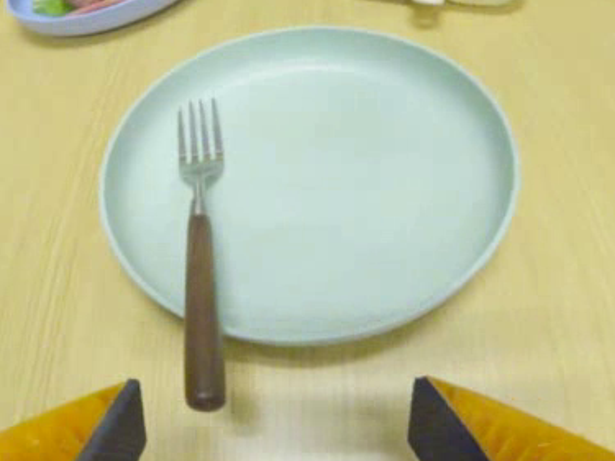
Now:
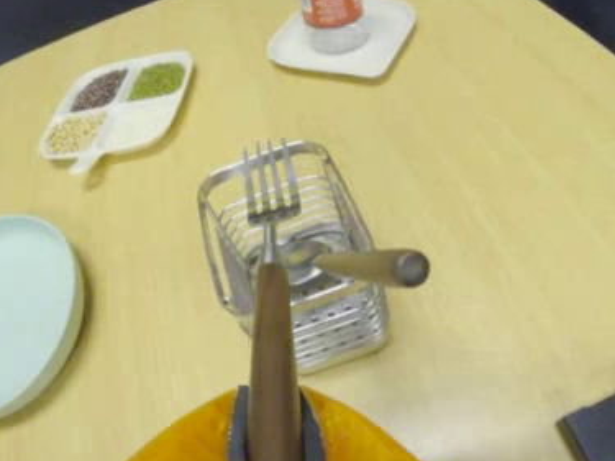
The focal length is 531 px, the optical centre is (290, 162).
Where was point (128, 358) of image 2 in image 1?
[557, 232]
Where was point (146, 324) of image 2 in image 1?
[570, 192]
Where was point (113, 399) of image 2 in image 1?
[548, 286]
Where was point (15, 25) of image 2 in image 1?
out of view
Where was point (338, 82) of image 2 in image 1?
out of view
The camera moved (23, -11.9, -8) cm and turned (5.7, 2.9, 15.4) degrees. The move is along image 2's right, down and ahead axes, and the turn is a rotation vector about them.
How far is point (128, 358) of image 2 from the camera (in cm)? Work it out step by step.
In image 1: (557, 232)
Lens distortion: too large to triangulate
Estimated depth: about 31.1 cm
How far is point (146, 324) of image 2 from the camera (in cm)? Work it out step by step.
In image 1: (570, 192)
Lens distortion: too large to triangulate
Estimated depth: about 33.0 cm
